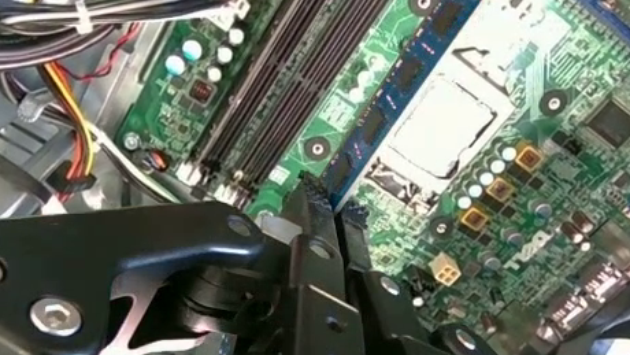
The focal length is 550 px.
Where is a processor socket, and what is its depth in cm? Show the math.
Location: (447, 114)
Endpoints: (402, 177), (486, 77)
Size in the image = √((486 − 402)² + (177 − 77)²) = 131 px
True size ≈ 5.4 cm
Depth = focal length × true size ÷ size in the image = 550 × 5.4 ÷ 131 = 22.7 cm
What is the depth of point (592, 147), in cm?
24.7
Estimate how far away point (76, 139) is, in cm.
22.8
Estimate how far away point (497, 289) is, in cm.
28.7
